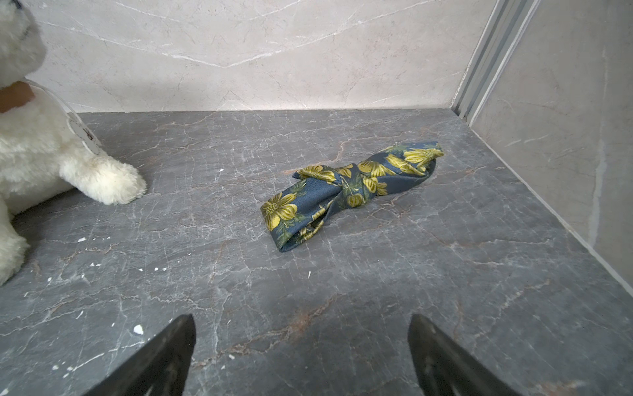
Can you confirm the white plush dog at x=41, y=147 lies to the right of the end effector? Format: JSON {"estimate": false}
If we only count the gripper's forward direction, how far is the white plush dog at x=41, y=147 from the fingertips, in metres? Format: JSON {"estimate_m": 0.125}
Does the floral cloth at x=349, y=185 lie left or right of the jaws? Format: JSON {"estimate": "right"}
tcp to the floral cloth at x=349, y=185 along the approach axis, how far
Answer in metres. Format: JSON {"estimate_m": 0.133}
